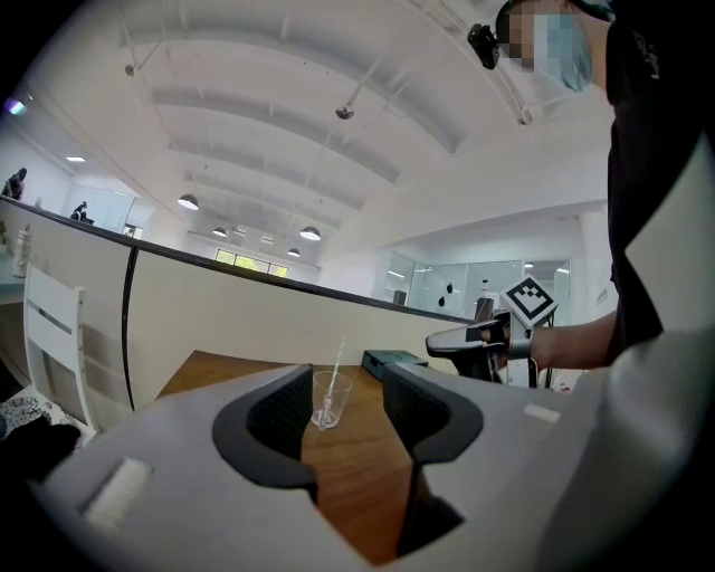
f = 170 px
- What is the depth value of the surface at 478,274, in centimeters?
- 336.2cm
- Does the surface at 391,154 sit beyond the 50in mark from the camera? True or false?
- True
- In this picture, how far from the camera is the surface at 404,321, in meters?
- 0.789m
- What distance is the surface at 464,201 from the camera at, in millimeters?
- 1927mm
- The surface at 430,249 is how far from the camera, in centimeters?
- 371.1cm
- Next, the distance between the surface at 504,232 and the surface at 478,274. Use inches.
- 53.9in
